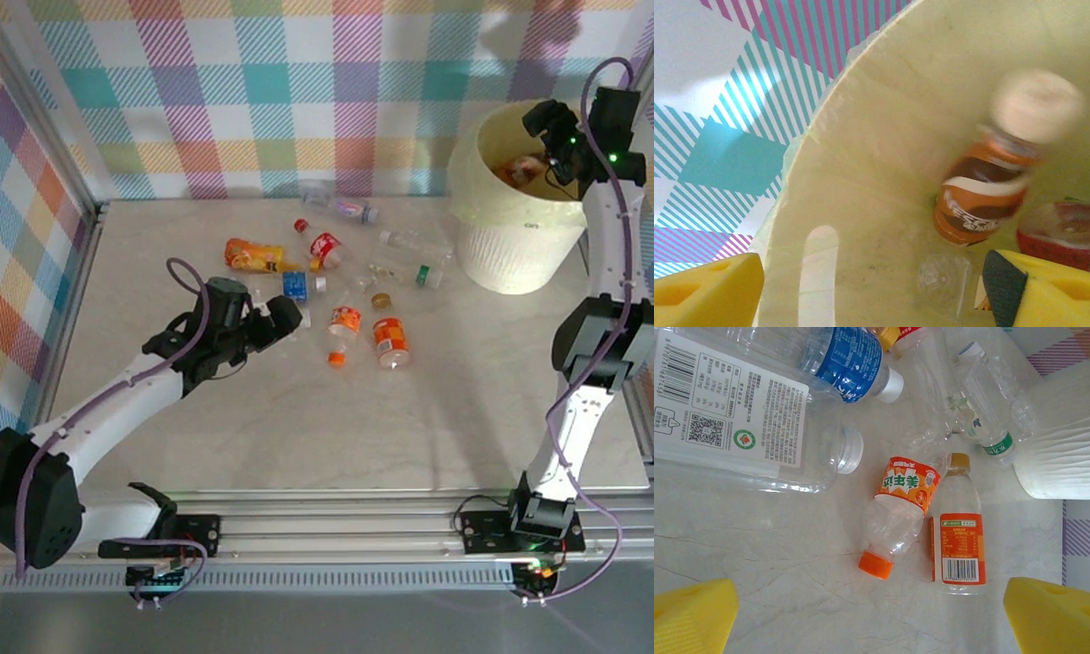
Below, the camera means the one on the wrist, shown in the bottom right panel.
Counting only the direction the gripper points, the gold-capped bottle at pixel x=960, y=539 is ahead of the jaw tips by 16.5 cm.
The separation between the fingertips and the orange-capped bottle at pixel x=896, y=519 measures 14.7 cm.
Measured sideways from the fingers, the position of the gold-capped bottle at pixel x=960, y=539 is 9.8 cm right.
